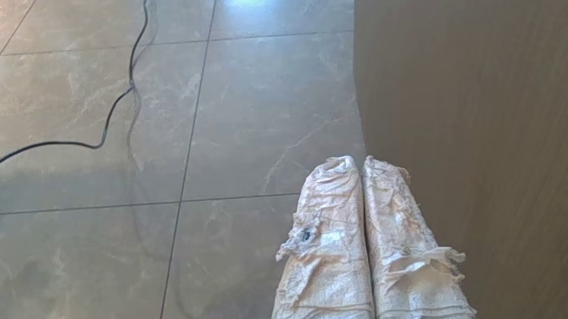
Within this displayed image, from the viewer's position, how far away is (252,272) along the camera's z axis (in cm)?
88.4

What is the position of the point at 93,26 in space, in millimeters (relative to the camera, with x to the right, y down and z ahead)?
(-581, -401, 1571)

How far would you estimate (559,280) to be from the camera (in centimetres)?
25.3

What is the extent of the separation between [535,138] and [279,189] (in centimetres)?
76.7

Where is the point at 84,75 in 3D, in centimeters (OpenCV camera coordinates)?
(-54.0, -22.3, 138.4)

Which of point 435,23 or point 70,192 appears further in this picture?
point 70,192

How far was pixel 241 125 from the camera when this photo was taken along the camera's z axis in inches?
46.44

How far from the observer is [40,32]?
1.571 metres

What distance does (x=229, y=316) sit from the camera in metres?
0.826

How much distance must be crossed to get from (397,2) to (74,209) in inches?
29.98

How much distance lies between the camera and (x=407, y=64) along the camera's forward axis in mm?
605

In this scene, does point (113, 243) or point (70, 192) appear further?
point (70, 192)

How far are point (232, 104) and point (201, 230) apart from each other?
0.389m

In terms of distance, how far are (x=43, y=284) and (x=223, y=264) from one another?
1.080 feet

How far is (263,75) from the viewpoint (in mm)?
1320

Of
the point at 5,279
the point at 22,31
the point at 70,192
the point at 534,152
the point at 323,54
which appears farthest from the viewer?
the point at 22,31

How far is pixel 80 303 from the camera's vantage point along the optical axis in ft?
2.858

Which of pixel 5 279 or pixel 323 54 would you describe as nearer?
pixel 5 279

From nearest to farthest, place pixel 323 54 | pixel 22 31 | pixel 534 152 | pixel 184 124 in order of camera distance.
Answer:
pixel 534 152, pixel 184 124, pixel 323 54, pixel 22 31

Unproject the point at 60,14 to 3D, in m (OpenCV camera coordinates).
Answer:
(-0.708, -0.456, 1.641)

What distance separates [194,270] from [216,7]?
976mm

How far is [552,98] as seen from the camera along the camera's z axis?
25.6 cm

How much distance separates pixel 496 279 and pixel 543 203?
9.8 cm
